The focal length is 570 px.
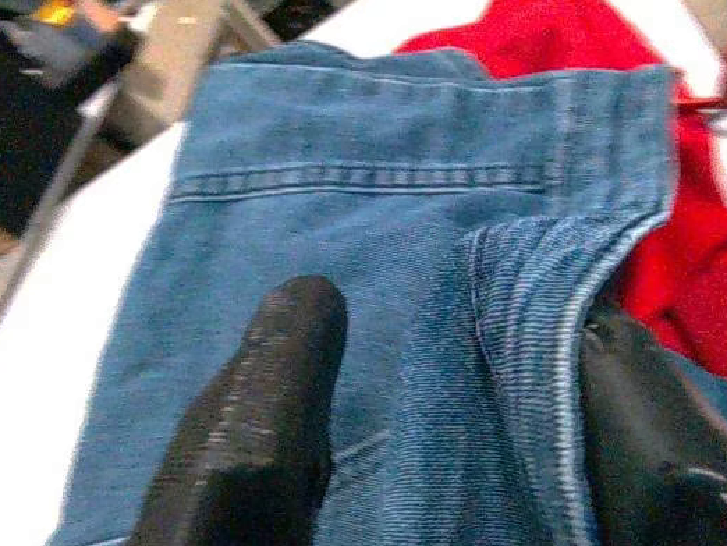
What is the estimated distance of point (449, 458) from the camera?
0.095m

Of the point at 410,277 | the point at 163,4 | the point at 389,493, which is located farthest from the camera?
the point at 163,4

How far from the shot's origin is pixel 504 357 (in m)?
0.085

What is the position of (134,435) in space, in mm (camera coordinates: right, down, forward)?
(-60, 42, 150)

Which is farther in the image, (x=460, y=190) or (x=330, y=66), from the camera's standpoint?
(x=330, y=66)

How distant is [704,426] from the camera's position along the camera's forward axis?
5.9 cm

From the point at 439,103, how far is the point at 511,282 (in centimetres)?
11.2

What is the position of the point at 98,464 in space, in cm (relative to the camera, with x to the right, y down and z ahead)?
(-6.9, 5.0, 15.1)

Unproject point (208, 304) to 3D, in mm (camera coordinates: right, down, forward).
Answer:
(-45, 9, 166)

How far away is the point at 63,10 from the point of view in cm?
98.0

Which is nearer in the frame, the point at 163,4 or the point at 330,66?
the point at 330,66

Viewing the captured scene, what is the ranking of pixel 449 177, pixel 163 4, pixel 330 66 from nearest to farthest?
pixel 449 177 < pixel 330 66 < pixel 163 4

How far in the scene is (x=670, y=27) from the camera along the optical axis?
0.268 meters

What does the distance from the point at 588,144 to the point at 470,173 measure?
36mm

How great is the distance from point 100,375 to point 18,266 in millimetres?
672

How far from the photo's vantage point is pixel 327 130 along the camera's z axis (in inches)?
7.39

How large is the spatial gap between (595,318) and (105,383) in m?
0.139

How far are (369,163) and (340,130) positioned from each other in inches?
0.71

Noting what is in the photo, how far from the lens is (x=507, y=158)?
0.558 ft

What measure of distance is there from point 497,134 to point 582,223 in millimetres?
86

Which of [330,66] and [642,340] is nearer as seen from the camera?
[642,340]

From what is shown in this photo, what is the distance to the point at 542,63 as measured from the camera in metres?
0.283

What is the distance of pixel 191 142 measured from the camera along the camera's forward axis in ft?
0.665
